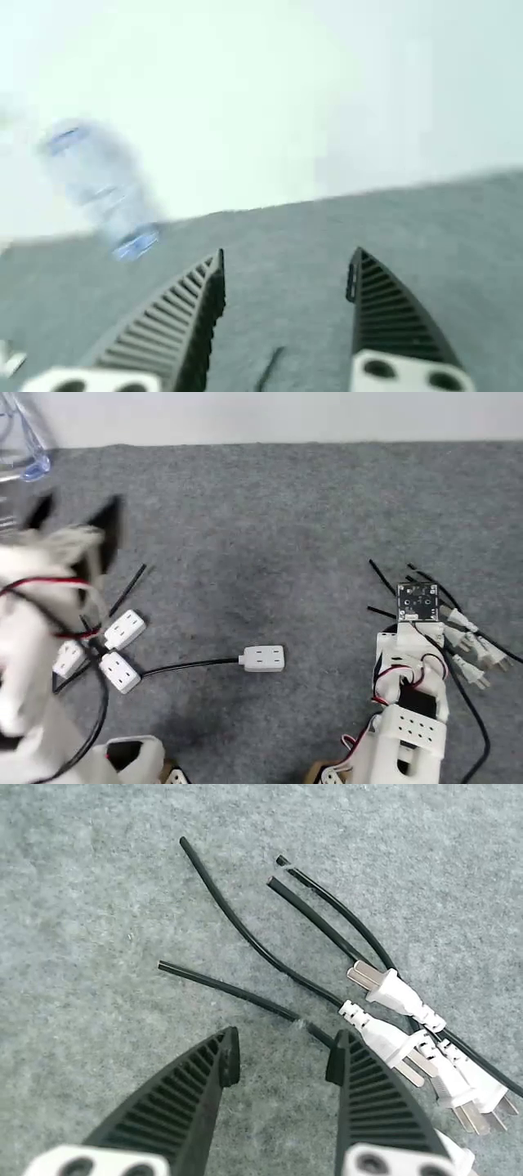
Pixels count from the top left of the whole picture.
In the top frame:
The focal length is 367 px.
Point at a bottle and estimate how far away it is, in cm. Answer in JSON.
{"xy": [98, 183], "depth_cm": 50.6}
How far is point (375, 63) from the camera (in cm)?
45.7
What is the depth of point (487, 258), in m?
0.47
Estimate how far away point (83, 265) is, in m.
0.56
